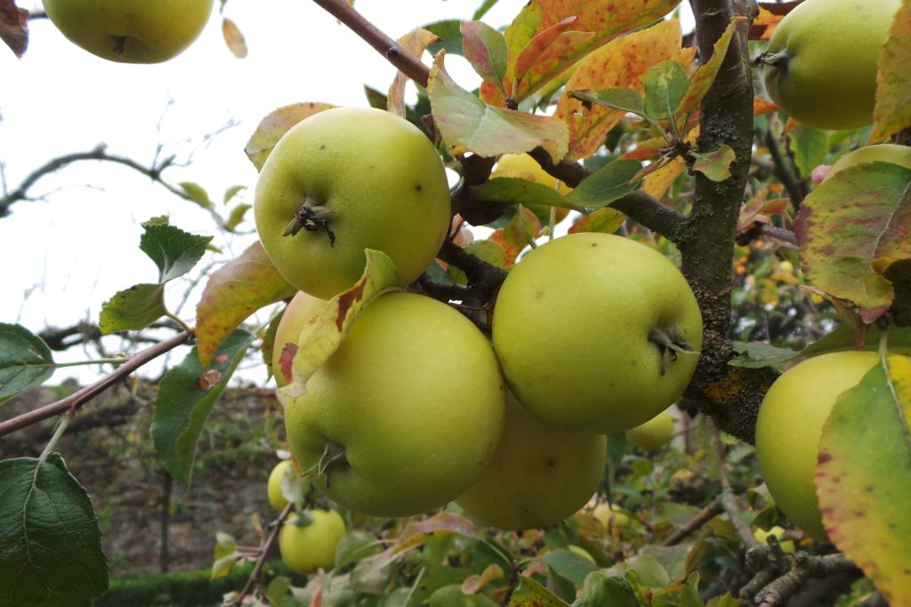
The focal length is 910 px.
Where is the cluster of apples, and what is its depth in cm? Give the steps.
Location: (437, 359)
Opposite edges: (254, 203), (604, 440)
Apparent size = √((604 - 254)² + (440 - 203)²) = 423 px
Real size ≈ 13.7 cm
Depth = focal length × real size / apparent size = 910 × 13.7 / 423 = 29.5 cm
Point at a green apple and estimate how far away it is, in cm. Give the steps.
Location: (399, 410)
Opposite edges: (332, 499), (468, 320)
Apparent size = √((468 - 332)² + (499 - 320)²) = 225 px
Real size ≈ 7.1 cm
Depth = focal length × real size / apparent size = 910 × 7.1 / 225 = 28.7 cm
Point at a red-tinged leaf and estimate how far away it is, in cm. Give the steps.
Location: (338, 321)
Opposite edges: (279, 402), (387, 256)
Apparent size = √((387 - 279)² + (402 - 256)²) = 182 px
Real size ≈ 5.3 cm
Depth = focal length × real size / apparent size = 910 × 5.3 / 182 = 26.5 cm
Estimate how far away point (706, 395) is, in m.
0.332
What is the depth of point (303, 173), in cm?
29.4
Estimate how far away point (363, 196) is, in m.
0.288
